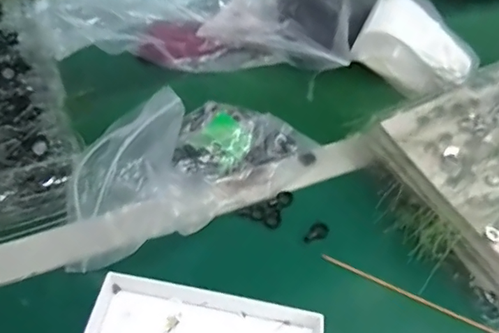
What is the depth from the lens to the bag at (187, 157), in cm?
43.5
